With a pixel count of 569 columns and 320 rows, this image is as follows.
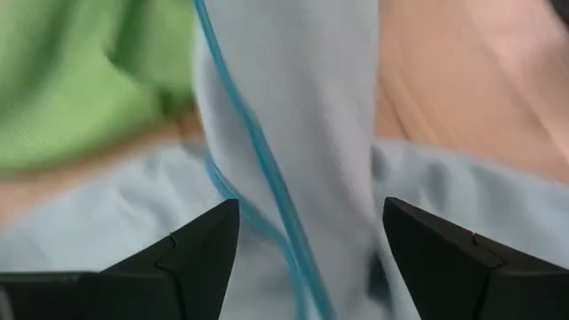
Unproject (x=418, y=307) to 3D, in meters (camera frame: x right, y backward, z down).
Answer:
(0.039, -0.085, 0.043)

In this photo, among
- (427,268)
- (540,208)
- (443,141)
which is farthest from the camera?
(443,141)

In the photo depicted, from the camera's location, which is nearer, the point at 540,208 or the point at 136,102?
the point at 540,208

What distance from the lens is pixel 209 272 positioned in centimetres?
7.6

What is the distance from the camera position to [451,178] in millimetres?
141

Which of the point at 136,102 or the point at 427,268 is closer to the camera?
the point at 427,268

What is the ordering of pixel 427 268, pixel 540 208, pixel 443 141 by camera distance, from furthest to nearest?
pixel 443 141 > pixel 540 208 > pixel 427 268

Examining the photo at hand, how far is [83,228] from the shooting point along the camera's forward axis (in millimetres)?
155

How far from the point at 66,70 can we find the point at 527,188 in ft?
0.863

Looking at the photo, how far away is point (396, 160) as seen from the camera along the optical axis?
147 mm

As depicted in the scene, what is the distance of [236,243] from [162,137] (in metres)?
0.097

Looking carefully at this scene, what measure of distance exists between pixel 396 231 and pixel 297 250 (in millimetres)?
53

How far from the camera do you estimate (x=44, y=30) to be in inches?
7.24

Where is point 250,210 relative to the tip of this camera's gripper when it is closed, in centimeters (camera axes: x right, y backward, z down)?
(-2.8, -3.1, 0.4)

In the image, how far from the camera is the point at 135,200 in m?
0.154

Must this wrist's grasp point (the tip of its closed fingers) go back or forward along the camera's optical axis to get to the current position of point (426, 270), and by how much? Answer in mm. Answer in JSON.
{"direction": "back", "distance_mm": 30}

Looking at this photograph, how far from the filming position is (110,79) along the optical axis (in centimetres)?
16.7

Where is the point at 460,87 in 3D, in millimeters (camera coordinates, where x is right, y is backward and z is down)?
(97, -159, -42)

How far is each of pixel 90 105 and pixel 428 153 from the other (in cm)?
18.9

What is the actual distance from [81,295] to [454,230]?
0.269 feet

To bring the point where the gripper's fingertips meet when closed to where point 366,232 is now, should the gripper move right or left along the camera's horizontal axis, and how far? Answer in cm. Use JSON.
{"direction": "right", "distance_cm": 2.6}

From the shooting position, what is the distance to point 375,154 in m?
0.150

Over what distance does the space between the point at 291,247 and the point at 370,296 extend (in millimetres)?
42

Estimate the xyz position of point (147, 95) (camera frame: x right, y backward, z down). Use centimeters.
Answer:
(-8.0, -16.3, -3.9)

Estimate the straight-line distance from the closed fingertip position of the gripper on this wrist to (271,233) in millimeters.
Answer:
37

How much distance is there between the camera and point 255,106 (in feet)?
0.452

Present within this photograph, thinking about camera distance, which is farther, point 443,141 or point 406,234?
point 443,141
